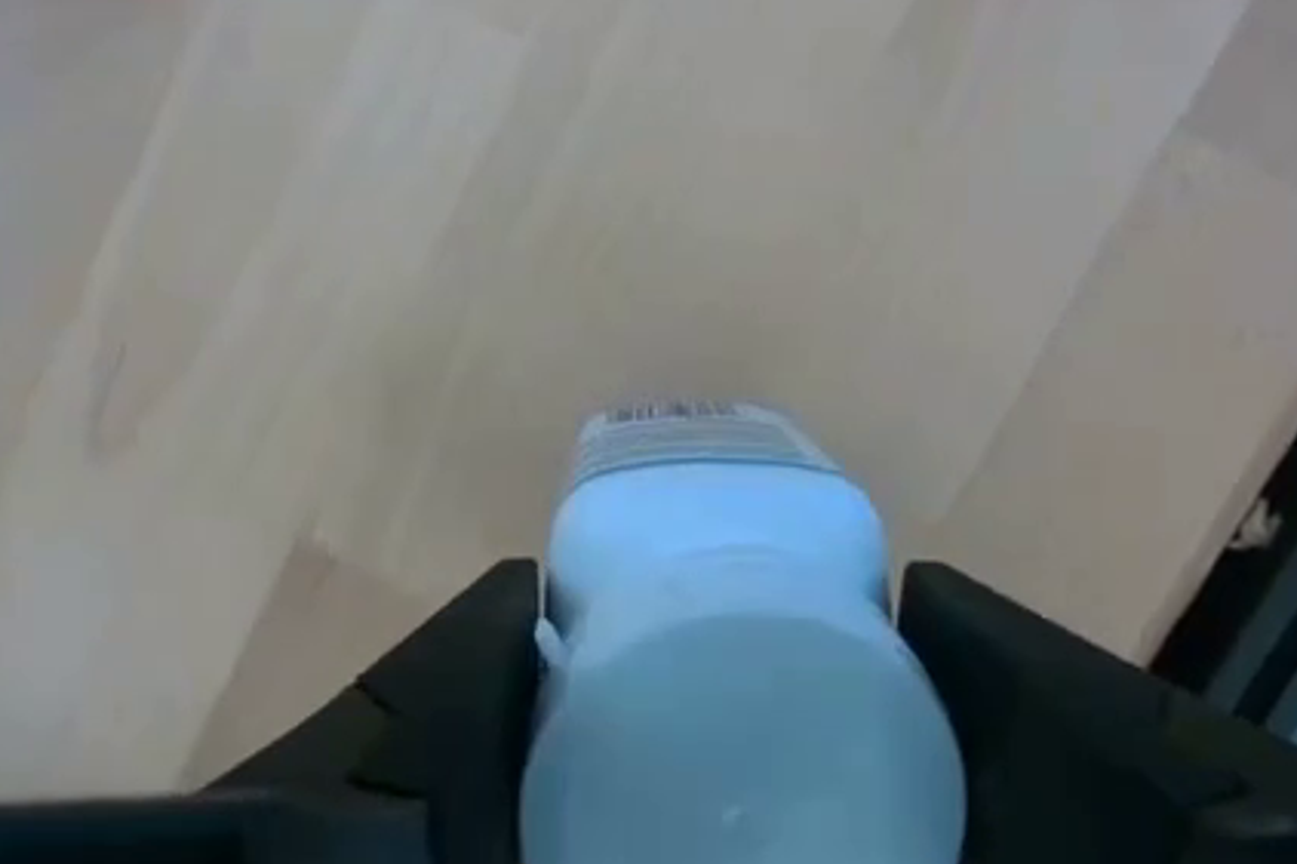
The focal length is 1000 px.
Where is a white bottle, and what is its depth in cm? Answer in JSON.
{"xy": [742, 785], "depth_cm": 8.1}
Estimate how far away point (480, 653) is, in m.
0.081
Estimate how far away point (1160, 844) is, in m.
0.060
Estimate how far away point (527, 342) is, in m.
0.161
